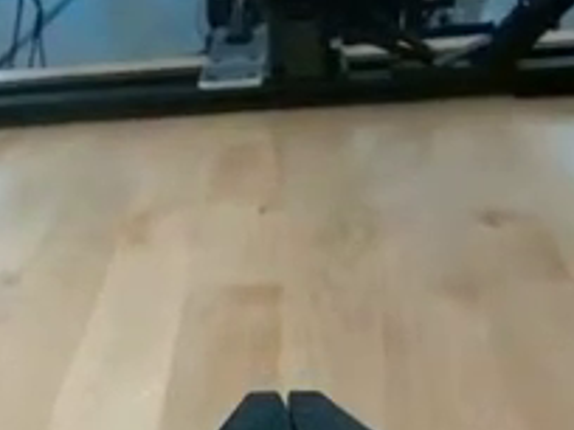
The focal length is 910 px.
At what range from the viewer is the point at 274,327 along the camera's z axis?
16.68 inches

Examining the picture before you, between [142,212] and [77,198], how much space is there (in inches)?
2.13

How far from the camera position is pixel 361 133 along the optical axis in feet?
2.162

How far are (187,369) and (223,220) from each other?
0.508ft

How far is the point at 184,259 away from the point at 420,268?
0.125 meters

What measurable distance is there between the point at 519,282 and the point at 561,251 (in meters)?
0.040

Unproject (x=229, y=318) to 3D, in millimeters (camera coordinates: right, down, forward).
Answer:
(-28, 50, 431)

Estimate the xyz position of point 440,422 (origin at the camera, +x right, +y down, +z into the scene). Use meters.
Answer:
(0.058, 0.080, 0.352)

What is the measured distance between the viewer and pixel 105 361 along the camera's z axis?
0.405 metres

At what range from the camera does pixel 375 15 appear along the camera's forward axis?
724mm

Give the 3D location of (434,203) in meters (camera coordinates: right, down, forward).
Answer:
(0.084, -0.006, 0.542)

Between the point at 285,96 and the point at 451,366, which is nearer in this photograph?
the point at 451,366

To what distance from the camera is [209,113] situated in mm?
724

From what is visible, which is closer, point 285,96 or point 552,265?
point 552,265

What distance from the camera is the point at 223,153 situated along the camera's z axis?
0.641 metres

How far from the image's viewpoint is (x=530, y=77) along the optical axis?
0.708 metres

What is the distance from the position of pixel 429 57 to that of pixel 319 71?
3.41 inches

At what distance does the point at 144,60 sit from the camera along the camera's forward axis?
81.1cm

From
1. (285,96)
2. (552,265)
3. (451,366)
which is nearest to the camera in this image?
(451,366)

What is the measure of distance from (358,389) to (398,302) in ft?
0.246

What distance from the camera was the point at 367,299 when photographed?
44.2 centimetres

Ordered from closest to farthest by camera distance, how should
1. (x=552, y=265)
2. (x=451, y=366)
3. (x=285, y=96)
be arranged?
(x=451, y=366)
(x=552, y=265)
(x=285, y=96)
